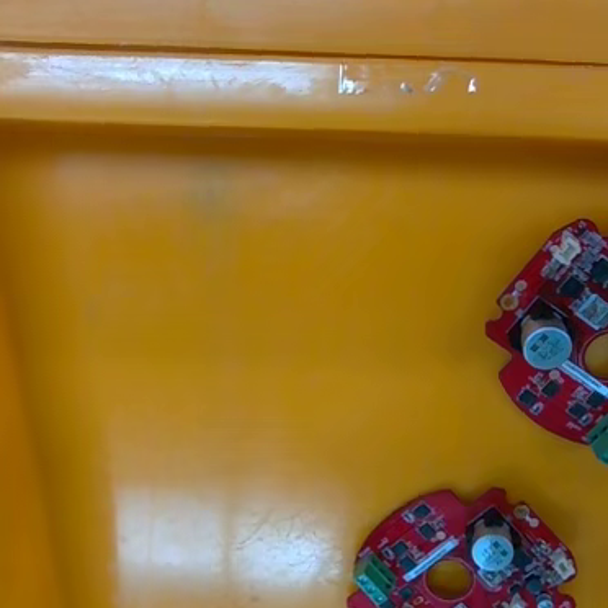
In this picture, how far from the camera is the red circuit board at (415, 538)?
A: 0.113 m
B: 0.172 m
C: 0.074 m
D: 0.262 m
D
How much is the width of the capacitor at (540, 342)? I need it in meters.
0.016 m
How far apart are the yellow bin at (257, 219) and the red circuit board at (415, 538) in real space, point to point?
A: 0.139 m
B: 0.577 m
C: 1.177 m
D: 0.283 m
A
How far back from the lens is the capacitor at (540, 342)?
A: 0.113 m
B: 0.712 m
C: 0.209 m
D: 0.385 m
C
